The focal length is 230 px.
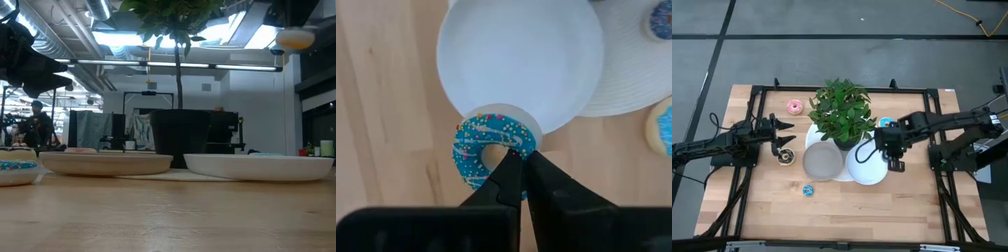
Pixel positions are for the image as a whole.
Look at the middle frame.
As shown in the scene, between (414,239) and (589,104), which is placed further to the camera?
(589,104)

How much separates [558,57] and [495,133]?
21.8 cm

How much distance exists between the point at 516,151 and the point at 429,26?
10.06 inches

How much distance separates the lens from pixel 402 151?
1.064 ft

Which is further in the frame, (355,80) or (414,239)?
(355,80)

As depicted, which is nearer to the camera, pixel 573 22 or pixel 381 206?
pixel 573 22

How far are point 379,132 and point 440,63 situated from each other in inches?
5.46

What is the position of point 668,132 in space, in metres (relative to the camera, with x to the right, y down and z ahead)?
(0.199, 0.008, 0.275)

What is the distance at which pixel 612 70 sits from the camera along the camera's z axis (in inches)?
11.40

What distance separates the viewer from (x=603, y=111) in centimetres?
30.0

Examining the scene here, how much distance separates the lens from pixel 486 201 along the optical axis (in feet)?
0.20

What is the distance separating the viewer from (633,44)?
282 millimetres

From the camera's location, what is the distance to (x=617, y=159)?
0.31 metres

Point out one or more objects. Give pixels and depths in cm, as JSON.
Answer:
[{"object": "mini dark blue donut", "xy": [670, 17], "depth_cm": 26.0}, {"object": "blue sprinkled donut", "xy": [489, 146], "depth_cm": 10.6}, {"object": "white plate", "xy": [521, 48], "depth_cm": 28.5}, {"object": "round white mat", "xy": [640, 70], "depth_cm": 28.8}]

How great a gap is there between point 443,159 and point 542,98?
0.16 m

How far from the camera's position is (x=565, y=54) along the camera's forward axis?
0.930ft

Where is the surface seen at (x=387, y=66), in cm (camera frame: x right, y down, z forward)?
(-15.7, -8.0, 30.0)

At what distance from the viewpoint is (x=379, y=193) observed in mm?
339
